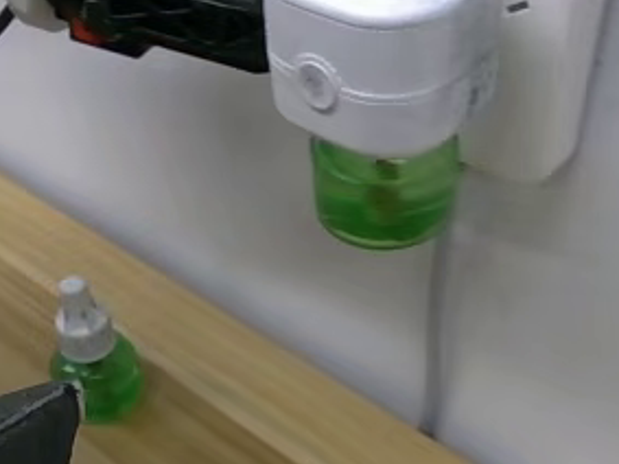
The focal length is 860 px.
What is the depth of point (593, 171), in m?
0.30
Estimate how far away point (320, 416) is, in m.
0.41
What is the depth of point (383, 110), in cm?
21.8
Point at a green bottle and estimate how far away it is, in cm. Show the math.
Location: (381, 204)
Opposite edges: (316, 193), (456, 193)
Apparent size = 456 − 316 = 140 px
True size ≈ 4.5 cm
Distance from the camera = focal length × true size ÷ apparent size = 860 × 4.5 ÷ 140 = 27.6 cm
